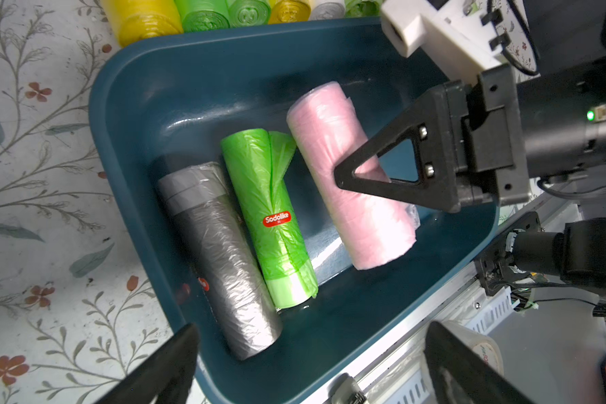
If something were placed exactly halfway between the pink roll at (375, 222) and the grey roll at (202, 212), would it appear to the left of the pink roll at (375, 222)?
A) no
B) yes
B) yes
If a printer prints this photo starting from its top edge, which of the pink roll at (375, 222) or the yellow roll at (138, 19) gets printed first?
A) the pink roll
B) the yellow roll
B) the yellow roll
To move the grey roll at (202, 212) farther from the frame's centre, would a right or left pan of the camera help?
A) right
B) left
A) right
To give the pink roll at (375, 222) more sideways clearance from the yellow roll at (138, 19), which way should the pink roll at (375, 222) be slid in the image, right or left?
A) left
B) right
B) right
